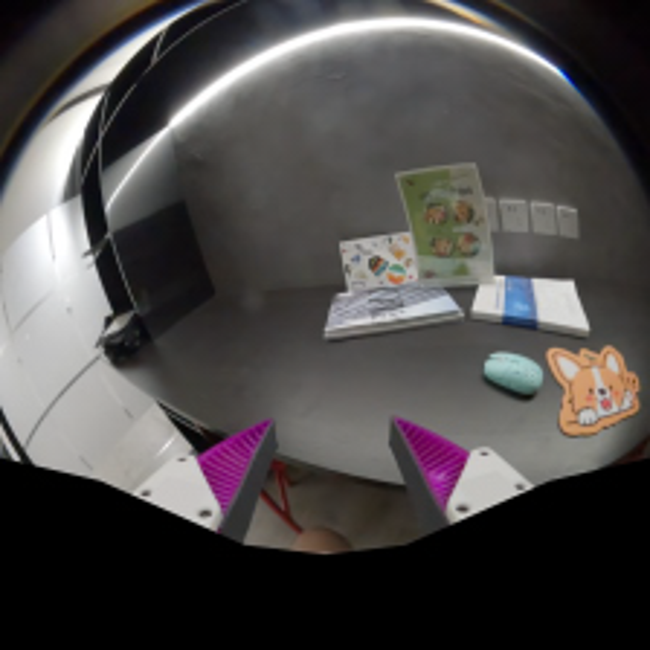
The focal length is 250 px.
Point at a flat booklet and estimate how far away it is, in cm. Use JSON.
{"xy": [390, 309], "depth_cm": 57.5}
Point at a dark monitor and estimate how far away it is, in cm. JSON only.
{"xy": [152, 256], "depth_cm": 82.1}
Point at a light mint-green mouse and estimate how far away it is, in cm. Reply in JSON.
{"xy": [512, 372], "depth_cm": 28.1}
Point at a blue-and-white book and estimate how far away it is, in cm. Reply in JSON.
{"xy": [532, 303], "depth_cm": 41.7}
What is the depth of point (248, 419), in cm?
38.0
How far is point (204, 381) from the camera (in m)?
0.508
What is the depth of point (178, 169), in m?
0.867
